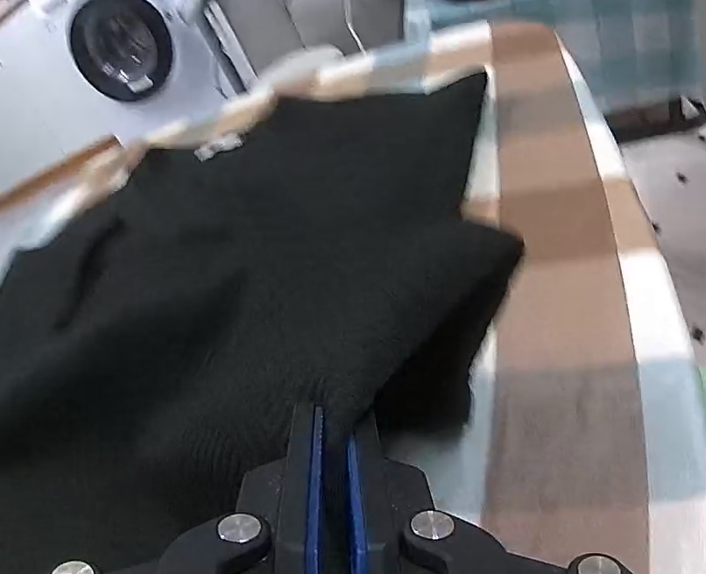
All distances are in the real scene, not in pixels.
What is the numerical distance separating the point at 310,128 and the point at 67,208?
1.238 feet

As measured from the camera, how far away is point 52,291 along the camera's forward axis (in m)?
0.421

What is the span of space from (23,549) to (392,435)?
0.703 ft

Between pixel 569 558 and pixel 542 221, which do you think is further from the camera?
pixel 542 221

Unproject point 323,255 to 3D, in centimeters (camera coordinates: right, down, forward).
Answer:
(-1.6, -1.7, 29.3)

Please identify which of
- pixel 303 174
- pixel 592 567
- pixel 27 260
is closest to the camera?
pixel 592 567

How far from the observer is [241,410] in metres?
0.228

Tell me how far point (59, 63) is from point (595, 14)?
221.9 cm

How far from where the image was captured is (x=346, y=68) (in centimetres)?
56.1

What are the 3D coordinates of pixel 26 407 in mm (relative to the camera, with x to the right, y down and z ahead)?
(-200, 74, 280)

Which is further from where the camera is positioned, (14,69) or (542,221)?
(14,69)

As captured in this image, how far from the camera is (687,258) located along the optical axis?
727 mm

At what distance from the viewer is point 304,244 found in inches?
12.24

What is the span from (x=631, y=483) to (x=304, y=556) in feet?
0.485

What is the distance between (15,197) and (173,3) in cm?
171.6

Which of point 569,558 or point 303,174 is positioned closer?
point 569,558

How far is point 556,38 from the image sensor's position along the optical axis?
1.427 feet

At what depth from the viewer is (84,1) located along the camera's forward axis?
1.699 metres

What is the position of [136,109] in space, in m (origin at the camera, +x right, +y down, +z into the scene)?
(-0.927, -0.766, 2.090)

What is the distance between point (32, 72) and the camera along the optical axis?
6.827 feet

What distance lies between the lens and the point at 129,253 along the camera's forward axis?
0.418 meters

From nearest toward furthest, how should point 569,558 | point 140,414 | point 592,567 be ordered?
point 592,567 < point 569,558 < point 140,414

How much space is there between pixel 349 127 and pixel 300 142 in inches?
1.75
